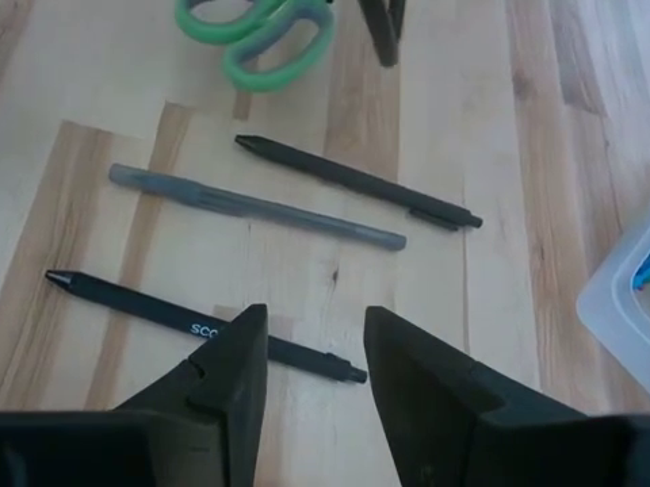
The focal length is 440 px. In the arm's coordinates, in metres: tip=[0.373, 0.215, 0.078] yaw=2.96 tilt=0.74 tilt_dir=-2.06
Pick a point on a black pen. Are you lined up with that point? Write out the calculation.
Black pen: at (202, 326)
Spot straight below the gripper: (245, 355)
Offset right in the image ≈ -0.020 m
Offset up in the image ≈ 0.011 m
Image right, in the arm's axes = (cos(yaw), sin(yaw)) = (cos(2.96), sin(2.96)) = (-0.984, 0.181)
Image up, in the arm's axes = (-sin(yaw), cos(yaw)) = (-0.181, -0.984)
Move = offset right * image right + offset up * image up = -0.020 * (-0.984, 0.181) + 0.011 * (-0.181, -0.984) = (0.018, -0.014) m
Goal = tip + move = (0.373, 0.215) + (0.018, -0.014) = (0.391, 0.201) m
Distance to move = sqrt(0.018^2 + (-0.014)^2) = 0.023 m
Lined up (within 0.02 m)? 0.023 >= 0.02, so no
